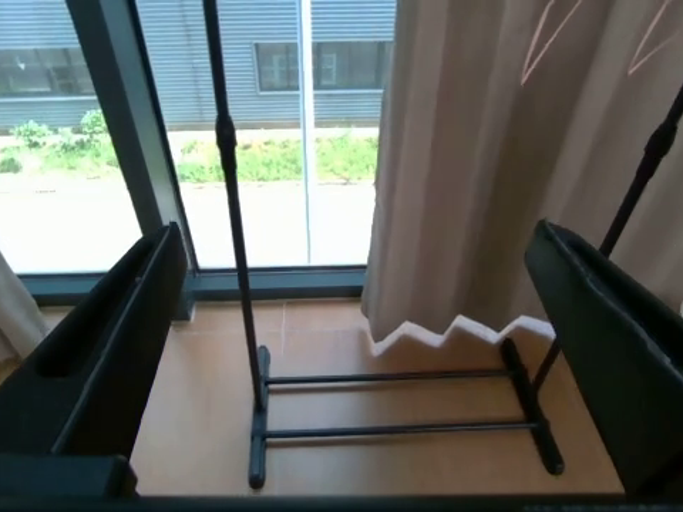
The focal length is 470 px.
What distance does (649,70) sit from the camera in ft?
3.119

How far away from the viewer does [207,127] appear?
122.1cm

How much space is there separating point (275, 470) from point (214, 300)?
0.626 meters

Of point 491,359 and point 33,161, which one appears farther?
point 491,359

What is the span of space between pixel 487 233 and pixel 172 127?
87.7cm

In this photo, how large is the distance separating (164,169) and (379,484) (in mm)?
987

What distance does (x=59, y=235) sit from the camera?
1405 millimetres

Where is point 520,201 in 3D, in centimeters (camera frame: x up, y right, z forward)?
(13.3, 43.0, 114.2)

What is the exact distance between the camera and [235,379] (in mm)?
1368

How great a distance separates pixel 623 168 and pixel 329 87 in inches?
28.54

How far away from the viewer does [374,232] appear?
1.149m

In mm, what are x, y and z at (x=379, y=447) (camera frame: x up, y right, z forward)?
(-506, 98, 1232)

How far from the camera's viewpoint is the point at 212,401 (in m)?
1.310

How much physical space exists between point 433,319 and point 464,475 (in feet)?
1.400

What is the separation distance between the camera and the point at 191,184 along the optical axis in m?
1.333

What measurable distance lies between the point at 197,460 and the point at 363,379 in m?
0.505

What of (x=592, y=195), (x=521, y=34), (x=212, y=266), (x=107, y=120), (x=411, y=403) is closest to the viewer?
(x=521, y=34)

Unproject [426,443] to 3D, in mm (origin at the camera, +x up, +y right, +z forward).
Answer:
(-500, 224, 1249)

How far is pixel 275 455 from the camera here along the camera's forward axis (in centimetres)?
120.2

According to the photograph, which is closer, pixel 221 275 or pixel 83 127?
pixel 83 127

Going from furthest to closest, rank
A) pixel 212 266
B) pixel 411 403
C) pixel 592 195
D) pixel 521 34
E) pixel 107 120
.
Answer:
pixel 212 266
pixel 411 403
pixel 592 195
pixel 107 120
pixel 521 34

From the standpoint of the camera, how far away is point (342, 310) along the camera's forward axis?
158.5 cm
